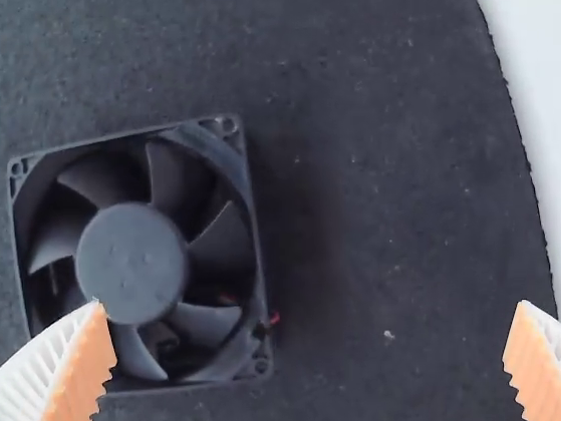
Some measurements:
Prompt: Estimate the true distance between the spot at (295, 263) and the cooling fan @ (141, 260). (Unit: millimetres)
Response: 62mm.

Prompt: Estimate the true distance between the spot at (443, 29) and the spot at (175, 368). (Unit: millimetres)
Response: 175mm.

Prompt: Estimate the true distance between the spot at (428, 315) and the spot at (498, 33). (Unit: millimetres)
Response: 128mm.

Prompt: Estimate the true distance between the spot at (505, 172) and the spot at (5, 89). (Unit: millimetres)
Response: 225mm.

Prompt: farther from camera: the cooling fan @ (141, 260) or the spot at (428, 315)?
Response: The spot at (428, 315).

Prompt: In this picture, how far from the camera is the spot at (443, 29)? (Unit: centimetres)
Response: 21.9cm.

